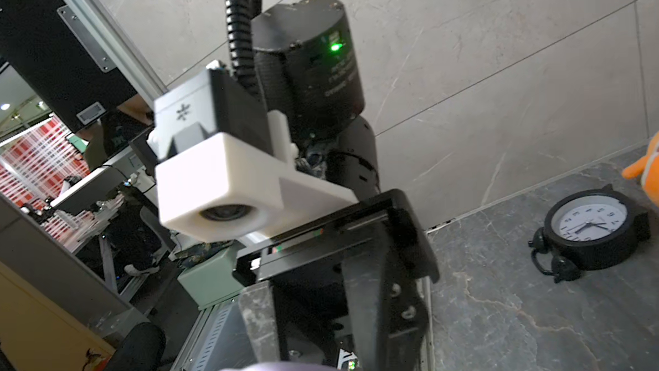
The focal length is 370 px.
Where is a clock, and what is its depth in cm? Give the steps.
Position in the image: (597, 226)
Edge pixels: (574, 194), (600, 268)
Apparent size = √((600 - 574)² + (268 - 194)²) = 78 px
Actual size ≈ 10.6 cm
Depth = focal length · actual size / apparent size = 370 · 10.6 / 78 = 50.3 cm
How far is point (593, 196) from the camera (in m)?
0.502
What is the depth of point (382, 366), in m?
0.153
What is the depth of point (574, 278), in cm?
47.4
